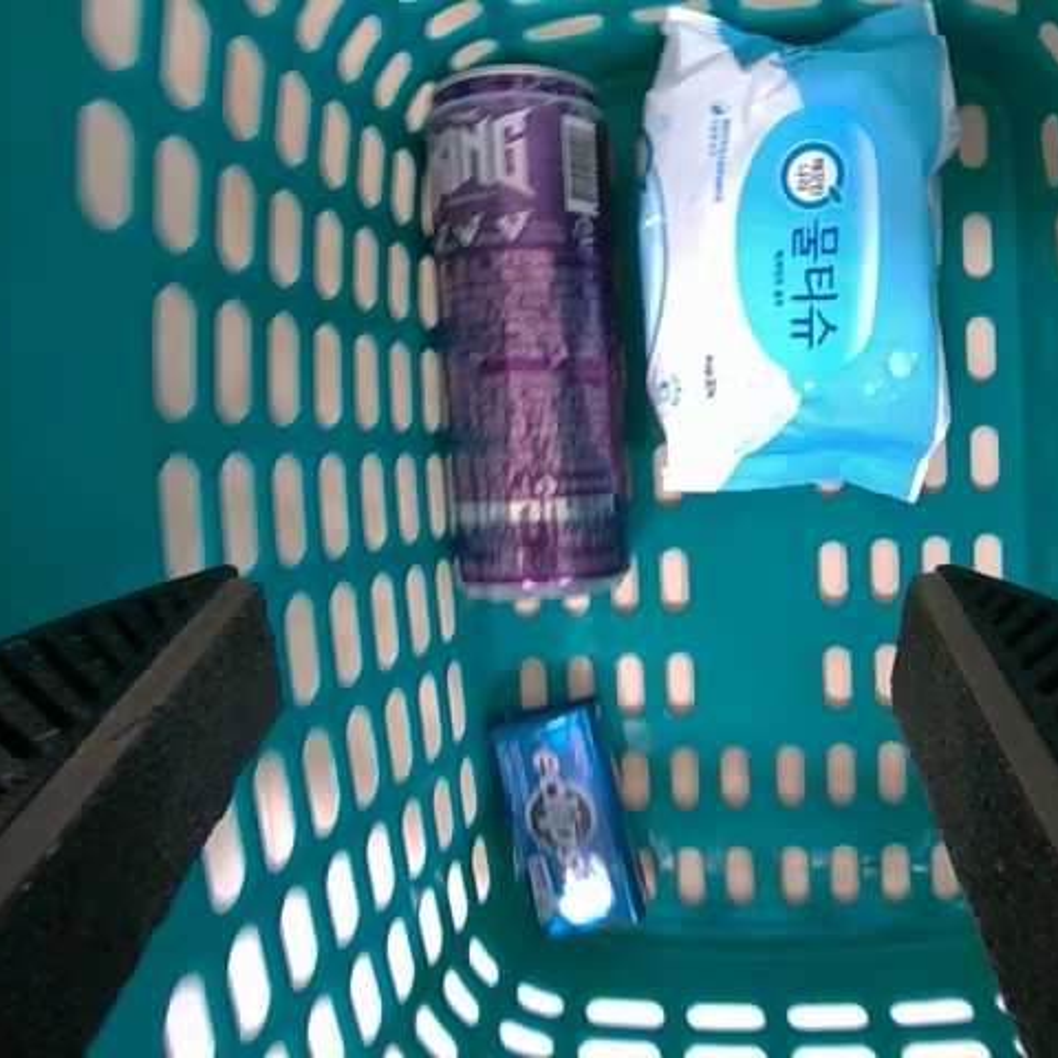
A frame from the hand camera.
which direction does the purple can @ (516,144) need to be dragged to reach the wet wipes pack @ (790,159), right or left?
=> Right.
To end up at the teal basket @ (192,364), does the wet wipes pack @ (790,159) have to move farther from the camera or closer to it?
=> Closer.
The wet wipes pack @ (790,159) is the destination. Which way should the teal basket @ (192,364) be pushed: left or right?
=> Right.
Assuming the teal basket @ (192,364) stays put, should the purple can @ (516,144) be carried down or up in the picture to reach it?
=> Down.
Is the purple can @ (516,144) thinner than 100 mm across? (Y/N)
=> Y.
For grasp planning: is the width of the wet wipes pack @ (790,159) less than 45 mm? (Y/N)
=> N.
